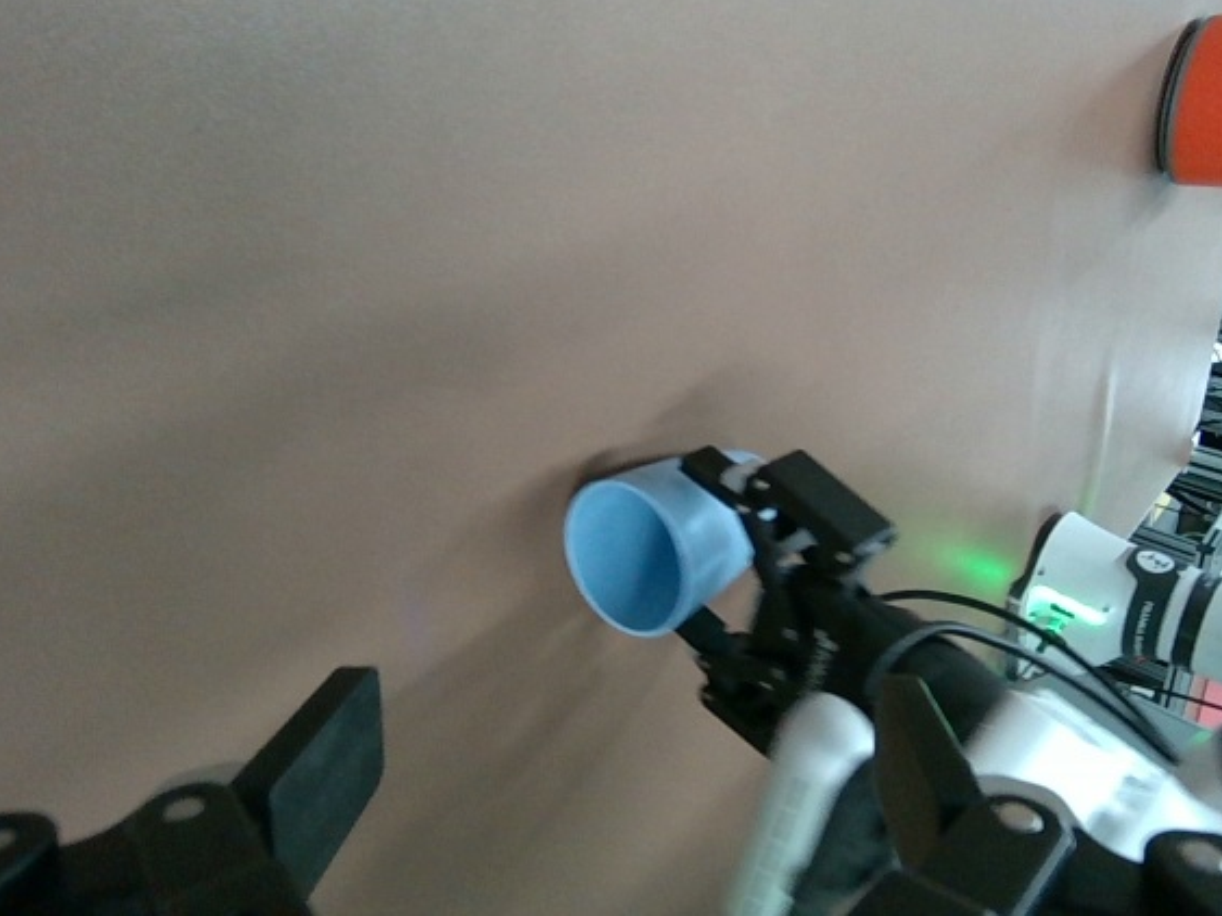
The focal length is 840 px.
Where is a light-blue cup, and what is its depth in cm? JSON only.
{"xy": [682, 556], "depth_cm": 38.6}
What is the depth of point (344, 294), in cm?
31.2
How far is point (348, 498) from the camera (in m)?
0.335
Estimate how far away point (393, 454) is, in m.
0.345
